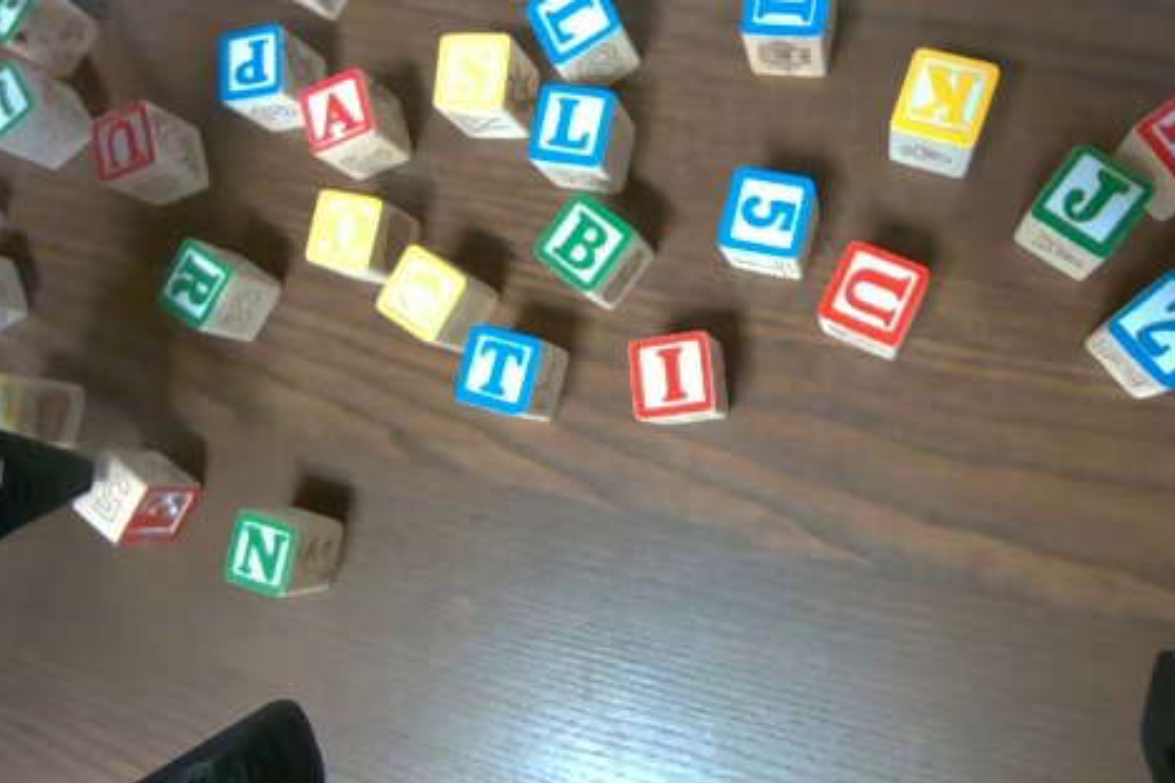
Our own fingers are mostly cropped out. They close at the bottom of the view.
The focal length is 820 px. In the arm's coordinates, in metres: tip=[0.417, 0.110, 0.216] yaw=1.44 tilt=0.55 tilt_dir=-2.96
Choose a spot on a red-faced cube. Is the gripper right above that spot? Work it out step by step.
Red-faced cube: pixel (879, 284)
Going straight down, the gripper lands at: (814, 594)
Offset right in the picture ≈ 0.025 m
Offset up in the picture ≈ 0.109 m
Picture right, in the arm's axes = (cos(yaw), sin(yaw)) = (cos(1.44), sin(1.44)) = (0.130, 0.991)
Picture up, in the arm's axes = (-sin(yaw), cos(yaw)) = (-0.991, 0.130)
Move = offset right × picture right + offset up × picture up = 0.025 × (0.130, 0.991) + 0.109 × (-0.991, 0.130) = (-0.105, 0.039) m
Goal = tip + move = (0.417, 0.110) + (-0.105, 0.039) = (0.312, 0.149) m
Length of the move = √((-0.105)² + 0.039²) = 0.112 m
Lined up (within 0.02 m)? 0.112 ≥ 0.02, so no
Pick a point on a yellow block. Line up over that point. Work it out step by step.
Yellow block: pixel (947, 91)
Going straight down, the gripper lands at: (814, 594)
Offset right in the picture ≈ 0.049 m
Offset up in the picture ≈ 0.176 m
Picture right, in the arm's axes = (cos(yaw), sin(yaw)) = (cos(1.44), sin(1.44)) = (0.130, 0.991)
Picture up, in the arm's axes = (-sin(yaw), cos(yaw)) = (-0.991, 0.130)
Move = offset right × picture right + offset up × picture up = 0.049 × (0.130, 0.991) + 0.176 × (-0.991, 0.130) = (-0.168, 0.071) m
Goal = tip + move = (0.417, 0.110) + (-0.168, 0.071) = (0.249, 0.181) m
Length of the move = √((-0.168)² + 0.071²) = 0.182 m
Already lined up (within 0.02 m)? 0.182 ≥ 0.02, so no
